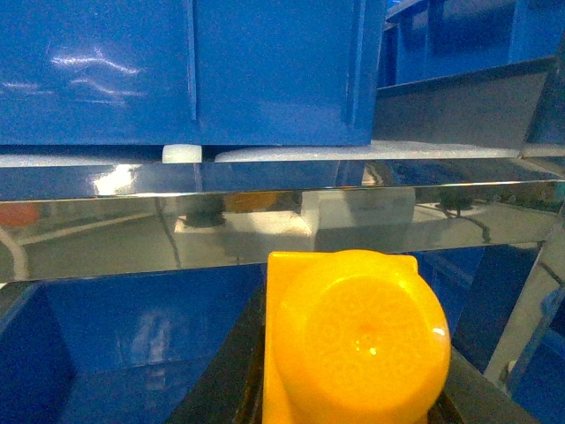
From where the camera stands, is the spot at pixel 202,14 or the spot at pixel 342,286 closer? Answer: The spot at pixel 342,286.
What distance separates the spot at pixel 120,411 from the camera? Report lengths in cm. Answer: ~51.4 cm.
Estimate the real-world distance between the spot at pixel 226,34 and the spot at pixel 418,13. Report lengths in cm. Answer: ~38.4 cm.
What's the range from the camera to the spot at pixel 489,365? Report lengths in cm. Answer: ~24.5 cm.
